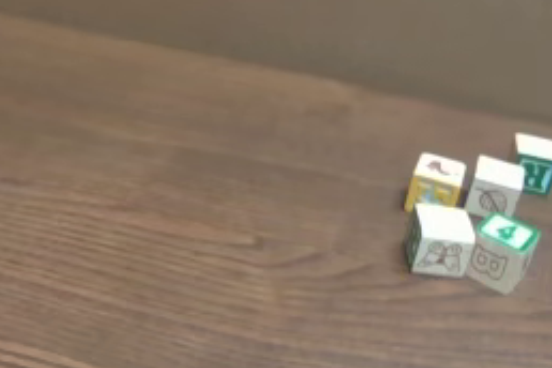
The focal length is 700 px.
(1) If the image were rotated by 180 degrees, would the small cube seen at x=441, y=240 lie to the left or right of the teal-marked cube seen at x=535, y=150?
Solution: right
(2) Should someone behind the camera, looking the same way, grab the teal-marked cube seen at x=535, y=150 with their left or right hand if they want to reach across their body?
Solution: left
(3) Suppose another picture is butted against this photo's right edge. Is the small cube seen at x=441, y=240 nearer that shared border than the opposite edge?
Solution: yes
